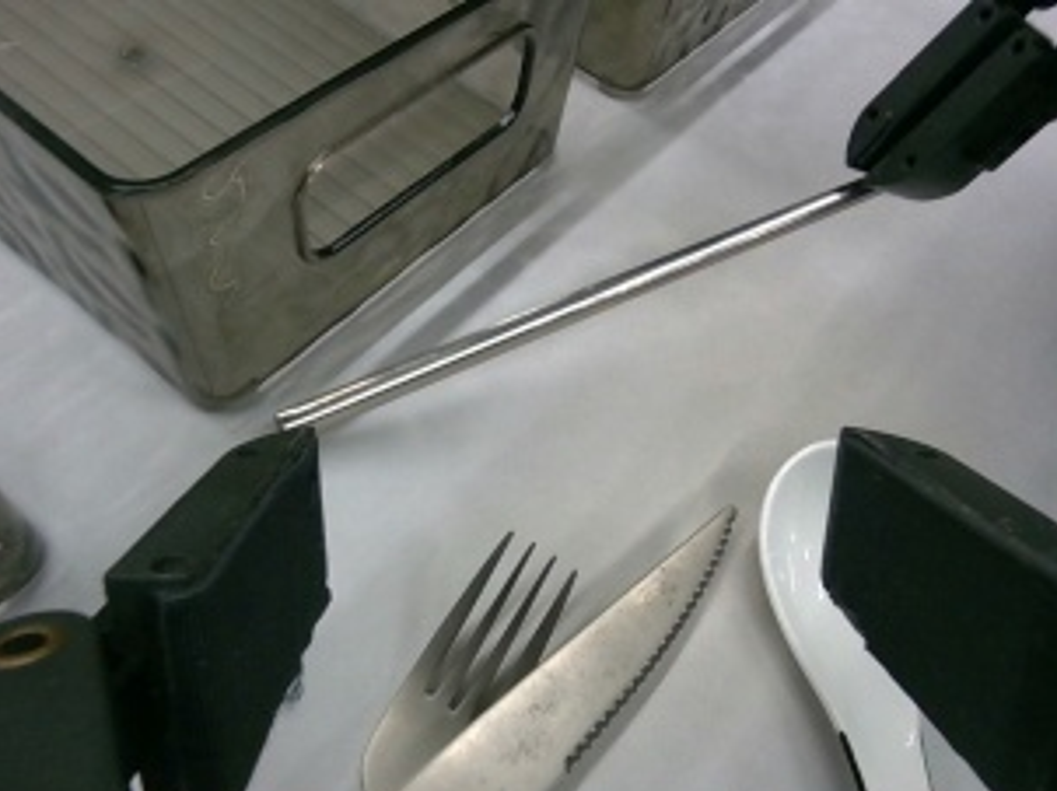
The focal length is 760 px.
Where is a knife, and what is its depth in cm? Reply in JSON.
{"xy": [481, 785], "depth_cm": 14.5}
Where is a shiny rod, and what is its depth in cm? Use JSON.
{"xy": [523, 327], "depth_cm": 19.9}
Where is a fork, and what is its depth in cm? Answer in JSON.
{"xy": [449, 691], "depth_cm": 16.5}
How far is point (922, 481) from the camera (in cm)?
8.3
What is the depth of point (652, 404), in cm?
21.2
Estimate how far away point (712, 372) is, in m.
0.22
